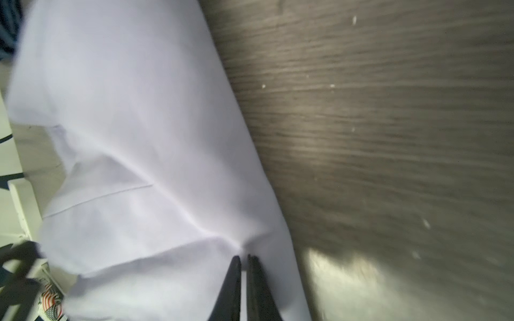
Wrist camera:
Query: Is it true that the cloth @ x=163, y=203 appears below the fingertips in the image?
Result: no
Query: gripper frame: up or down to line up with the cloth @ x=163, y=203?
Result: up
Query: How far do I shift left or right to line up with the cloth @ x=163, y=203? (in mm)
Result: left: 49
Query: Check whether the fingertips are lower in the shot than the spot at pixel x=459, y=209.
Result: yes
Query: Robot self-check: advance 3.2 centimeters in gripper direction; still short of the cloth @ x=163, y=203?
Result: no
